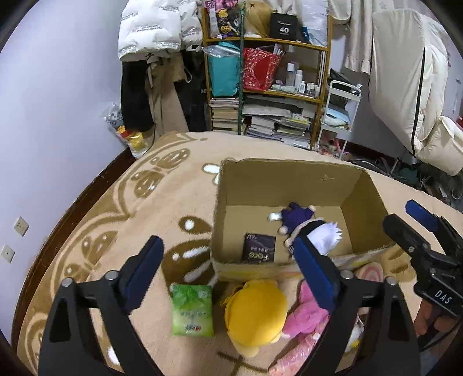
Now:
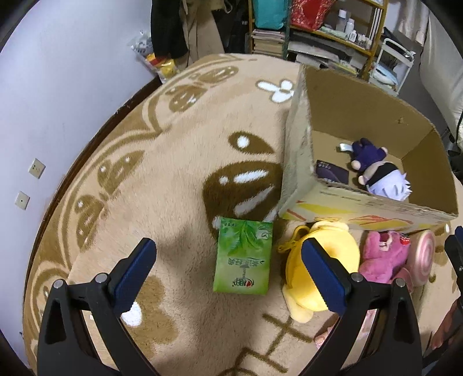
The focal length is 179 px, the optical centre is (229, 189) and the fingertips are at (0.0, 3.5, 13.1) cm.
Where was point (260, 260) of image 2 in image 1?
[203, 312]
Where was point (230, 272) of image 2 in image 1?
[182, 321]
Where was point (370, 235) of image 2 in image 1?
[303, 283]
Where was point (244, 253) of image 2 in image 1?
[191, 308]
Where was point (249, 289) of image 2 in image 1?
[198, 332]
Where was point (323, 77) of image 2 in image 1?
[240, 166]
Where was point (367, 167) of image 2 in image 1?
[293, 229]
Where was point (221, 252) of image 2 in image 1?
[174, 307]
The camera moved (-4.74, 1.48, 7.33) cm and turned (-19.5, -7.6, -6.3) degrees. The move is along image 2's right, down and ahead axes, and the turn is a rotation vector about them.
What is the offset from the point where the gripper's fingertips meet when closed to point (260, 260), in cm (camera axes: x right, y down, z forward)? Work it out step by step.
Match in image 1: (203, 312)
Lens distortion: too large to triangulate
Depth by eye ≈ 15.7 cm
Right of the camera ≈ 2.9 cm
Down from the camera ≈ 6.7 cm
From the fingertips = (right, down, depth) − fingertips = (2.9, 6.7, 15.7) − (0.0, 3.5, 13.1) = (2.9, 3.2, 2.6) cm
Would the fingertips close on that exact spot? no
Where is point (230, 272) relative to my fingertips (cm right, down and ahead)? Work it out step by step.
Match in image 1: (182, 321)
Lens distortion: too large to triangulate
Depth by eye ≈ 15.2 cm
Right of the camera ≈ 0.1 cm
Down from the camera ≈ 7.6 cm
From the fingertips = (right, down, depth) − fingertips = (0.1, 7.6, 15.2) − (0.0, 3.5, 13.1) = (0.1, 4.1, 2.1) cm
Would the fingertips close on that exact spot? no
